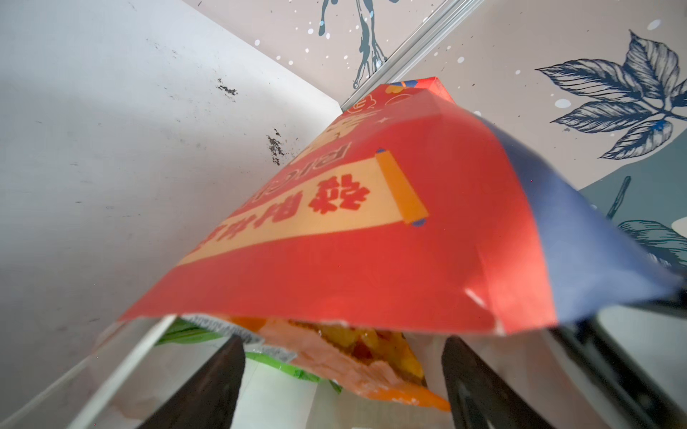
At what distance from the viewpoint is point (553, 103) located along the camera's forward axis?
1.382 ft

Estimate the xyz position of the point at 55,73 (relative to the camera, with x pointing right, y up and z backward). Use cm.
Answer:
(-21.5, 9.5, -18.1)

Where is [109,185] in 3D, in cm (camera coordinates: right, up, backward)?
(-16.7, 1.6, -17.3)

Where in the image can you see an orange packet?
(356, 356)

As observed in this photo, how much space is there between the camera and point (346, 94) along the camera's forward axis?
64.0 cm

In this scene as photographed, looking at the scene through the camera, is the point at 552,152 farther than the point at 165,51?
Yes

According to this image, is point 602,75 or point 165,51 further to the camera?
point 602,75

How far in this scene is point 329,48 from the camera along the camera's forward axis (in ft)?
1.685

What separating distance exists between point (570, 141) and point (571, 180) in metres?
0.062

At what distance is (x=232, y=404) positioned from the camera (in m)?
0.085

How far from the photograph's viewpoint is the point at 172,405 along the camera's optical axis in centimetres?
6.2

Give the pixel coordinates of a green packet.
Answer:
(282, 365)

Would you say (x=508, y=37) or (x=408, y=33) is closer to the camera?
(x=508, y=37)

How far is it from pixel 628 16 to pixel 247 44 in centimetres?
60.8

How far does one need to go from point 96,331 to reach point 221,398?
0.116 metres

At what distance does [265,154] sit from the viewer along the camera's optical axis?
0.319 metres

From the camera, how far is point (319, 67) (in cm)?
54.4

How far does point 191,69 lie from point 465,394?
0.372 metres

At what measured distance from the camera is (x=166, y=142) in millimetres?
222
